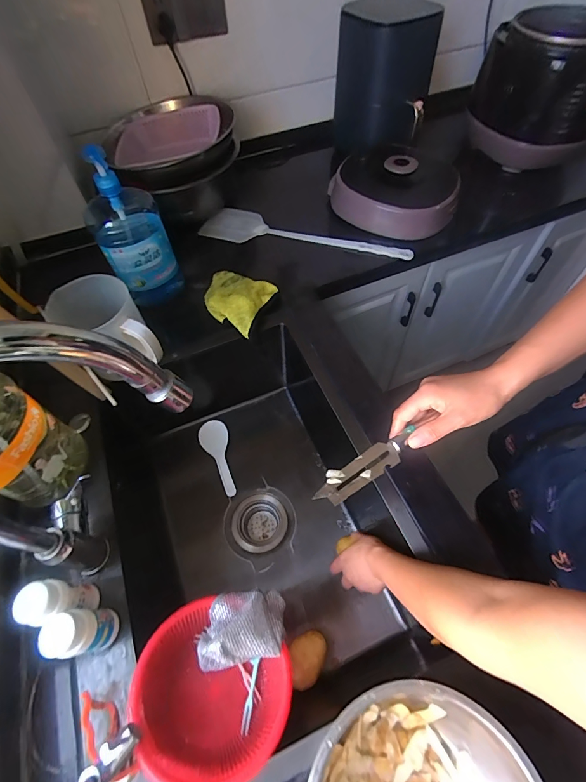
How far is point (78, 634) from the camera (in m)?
0.37
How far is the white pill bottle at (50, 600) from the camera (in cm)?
40.3
